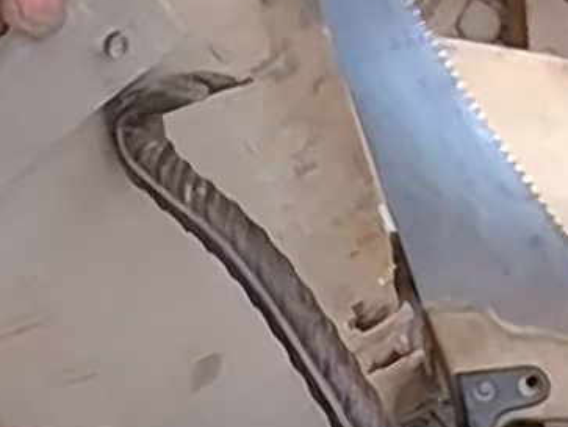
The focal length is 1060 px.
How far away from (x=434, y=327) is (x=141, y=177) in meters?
0.381

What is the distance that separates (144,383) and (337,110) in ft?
0.572

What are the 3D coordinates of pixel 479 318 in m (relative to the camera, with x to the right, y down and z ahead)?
(0.118, 0.063, 0.670)

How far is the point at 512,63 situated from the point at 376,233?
382 millimetres

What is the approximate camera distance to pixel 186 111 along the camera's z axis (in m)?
0.362

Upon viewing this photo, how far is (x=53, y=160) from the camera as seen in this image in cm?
31.7

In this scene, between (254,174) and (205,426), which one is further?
(205,426)

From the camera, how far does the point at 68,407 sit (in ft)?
1.542

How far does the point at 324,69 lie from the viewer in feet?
1.235

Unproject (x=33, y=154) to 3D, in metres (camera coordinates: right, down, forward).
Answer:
(-0.074, -0.017, 0.308)

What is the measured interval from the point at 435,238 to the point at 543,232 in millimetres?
68

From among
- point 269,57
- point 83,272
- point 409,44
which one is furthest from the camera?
point 409,44

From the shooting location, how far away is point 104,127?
0.317 metres

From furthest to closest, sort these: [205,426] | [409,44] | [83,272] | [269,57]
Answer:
[409,44] > [205,426] > [83,272] > [269,57]

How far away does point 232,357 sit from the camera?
0.524 metres

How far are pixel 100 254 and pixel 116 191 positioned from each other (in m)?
0.039

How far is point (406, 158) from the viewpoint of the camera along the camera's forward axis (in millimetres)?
680

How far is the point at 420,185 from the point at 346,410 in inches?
15.32

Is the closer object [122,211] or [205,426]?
[122,211]

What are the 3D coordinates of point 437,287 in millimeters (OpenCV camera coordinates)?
(93, 45, 673)

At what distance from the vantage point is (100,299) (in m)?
0.412

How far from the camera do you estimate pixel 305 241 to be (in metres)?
0.473

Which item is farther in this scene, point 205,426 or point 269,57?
point 205,426
